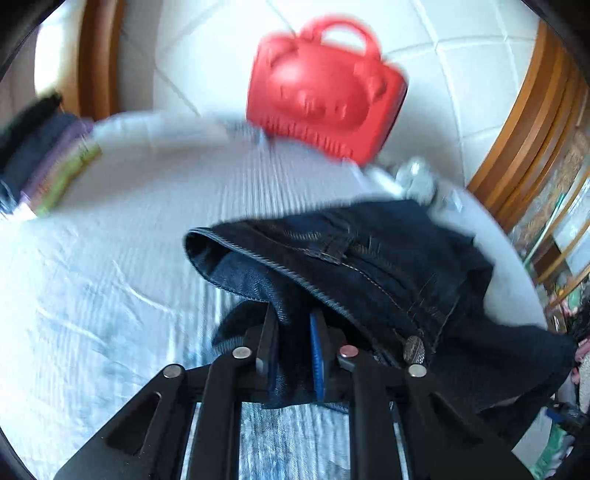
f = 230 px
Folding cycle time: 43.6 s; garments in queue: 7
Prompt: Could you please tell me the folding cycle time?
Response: 43.6 s

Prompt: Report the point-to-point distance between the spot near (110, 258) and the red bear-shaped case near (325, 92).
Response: approx. 41.5 cm

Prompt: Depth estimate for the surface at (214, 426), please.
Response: approx. 4.3 cm

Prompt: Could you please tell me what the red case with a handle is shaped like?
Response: An animal's face, like a bear

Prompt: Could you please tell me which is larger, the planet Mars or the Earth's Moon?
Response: Mars

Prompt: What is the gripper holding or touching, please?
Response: A dark denim garment

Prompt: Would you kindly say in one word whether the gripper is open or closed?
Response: Closed

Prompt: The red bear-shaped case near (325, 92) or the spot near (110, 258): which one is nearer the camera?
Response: the spot near (110, 258)

